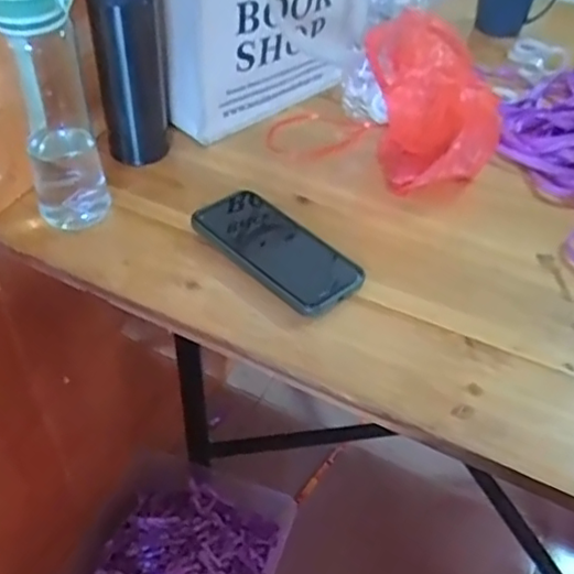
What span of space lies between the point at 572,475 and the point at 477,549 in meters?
0.857

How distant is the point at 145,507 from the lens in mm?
1127

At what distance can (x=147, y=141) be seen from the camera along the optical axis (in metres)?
0.729

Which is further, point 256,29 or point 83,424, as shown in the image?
point 83,424

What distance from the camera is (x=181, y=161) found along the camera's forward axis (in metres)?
0.748

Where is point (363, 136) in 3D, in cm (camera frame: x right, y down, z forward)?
(8.6, -17.2, 78.8)

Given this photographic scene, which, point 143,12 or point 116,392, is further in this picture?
point 116,392

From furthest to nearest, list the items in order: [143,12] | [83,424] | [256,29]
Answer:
[83,424]
[256,29]
[143,12]

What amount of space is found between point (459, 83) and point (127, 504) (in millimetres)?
860

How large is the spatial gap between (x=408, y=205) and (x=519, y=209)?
0.377 ft

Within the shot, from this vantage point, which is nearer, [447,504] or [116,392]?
[116,392]

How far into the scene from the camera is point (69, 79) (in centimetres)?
58.0

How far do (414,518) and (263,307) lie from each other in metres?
0.852

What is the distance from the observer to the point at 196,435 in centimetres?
111.4

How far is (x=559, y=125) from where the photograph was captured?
77.8 cm

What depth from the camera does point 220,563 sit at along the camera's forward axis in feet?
3.390

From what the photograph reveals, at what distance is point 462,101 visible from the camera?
2.197 feet

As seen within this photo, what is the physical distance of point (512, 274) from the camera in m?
0.632

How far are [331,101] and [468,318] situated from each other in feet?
1.220

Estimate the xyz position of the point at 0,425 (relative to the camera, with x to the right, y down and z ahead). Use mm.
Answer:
(-336, 162, 753)

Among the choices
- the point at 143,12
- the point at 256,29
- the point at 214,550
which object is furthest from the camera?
the point at 214,550

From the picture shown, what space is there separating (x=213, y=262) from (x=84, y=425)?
47.0cm

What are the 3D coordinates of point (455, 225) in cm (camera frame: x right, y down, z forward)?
(16.6, -6.0, 67.5)
